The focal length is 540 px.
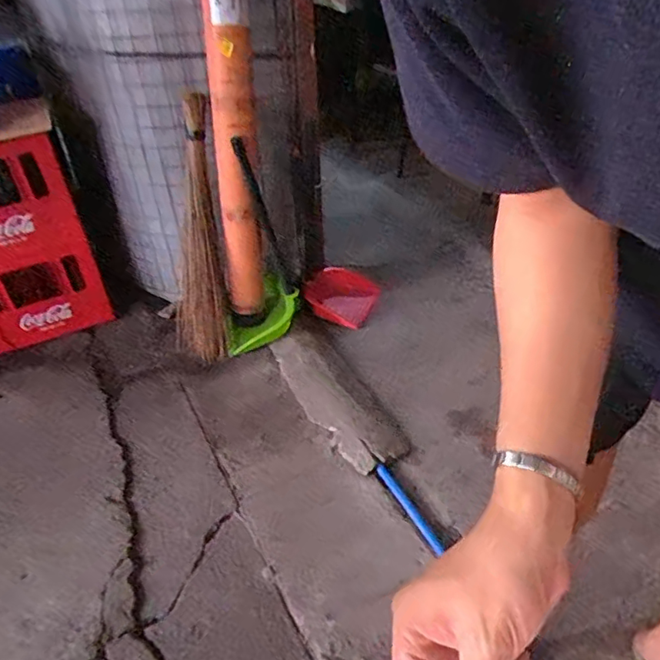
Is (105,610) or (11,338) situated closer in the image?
(105,610)

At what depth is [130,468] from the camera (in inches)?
52.77

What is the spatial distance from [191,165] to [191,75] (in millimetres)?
225

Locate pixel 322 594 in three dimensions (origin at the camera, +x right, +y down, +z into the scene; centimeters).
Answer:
(-1.5, 52.5, 108.3)

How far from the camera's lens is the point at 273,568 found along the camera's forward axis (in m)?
1.13

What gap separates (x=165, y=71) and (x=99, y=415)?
91.9cm

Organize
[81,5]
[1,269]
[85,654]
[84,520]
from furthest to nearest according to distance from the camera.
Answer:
1. [1,269]
2. [81,5]
3. [84,520]
4. [85,654]

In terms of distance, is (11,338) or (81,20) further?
(11,338)

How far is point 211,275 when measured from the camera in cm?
156.8

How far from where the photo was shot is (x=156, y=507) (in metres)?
1.27

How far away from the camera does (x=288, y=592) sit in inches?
42.91

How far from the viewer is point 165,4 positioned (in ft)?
4.43

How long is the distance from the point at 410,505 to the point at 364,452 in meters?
0.18

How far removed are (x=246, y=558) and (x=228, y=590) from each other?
2.85 inches

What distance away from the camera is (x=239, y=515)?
1.22 m

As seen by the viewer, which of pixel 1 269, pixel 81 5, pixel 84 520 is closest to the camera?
pixel 84 520

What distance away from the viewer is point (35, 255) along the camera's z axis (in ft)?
5.66

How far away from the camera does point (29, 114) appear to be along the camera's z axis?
56.47 inches

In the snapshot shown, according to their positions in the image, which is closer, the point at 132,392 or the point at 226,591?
the point at 226,591

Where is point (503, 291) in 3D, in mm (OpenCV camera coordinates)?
(125, -28, 394)

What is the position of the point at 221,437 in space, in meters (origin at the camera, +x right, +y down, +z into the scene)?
(-0.272, 0.271, 1.374)

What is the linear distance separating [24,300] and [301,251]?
0.94 meters

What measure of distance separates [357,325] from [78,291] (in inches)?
36.71
